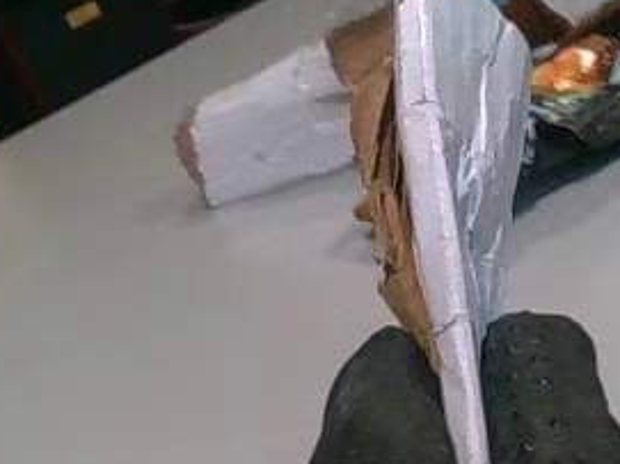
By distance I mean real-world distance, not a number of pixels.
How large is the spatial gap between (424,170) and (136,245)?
31.4 cm

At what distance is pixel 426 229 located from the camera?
91mm

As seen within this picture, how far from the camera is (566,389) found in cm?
7.4

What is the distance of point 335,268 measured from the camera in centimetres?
30.2

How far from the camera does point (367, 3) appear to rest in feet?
1.415

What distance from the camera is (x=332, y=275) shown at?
0.299 m

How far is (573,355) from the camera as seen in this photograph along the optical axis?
80 millimetres

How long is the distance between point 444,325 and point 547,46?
25.3cm

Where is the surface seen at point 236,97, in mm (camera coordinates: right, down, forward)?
(-31, -56, 404)

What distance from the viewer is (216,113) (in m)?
0.407

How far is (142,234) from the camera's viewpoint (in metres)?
0.406

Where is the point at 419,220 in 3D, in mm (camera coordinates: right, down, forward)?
(11, -1, 92)

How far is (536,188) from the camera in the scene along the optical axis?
0.291 metres

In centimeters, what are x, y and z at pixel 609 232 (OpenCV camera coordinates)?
(8.2, 0.0, 25.1)
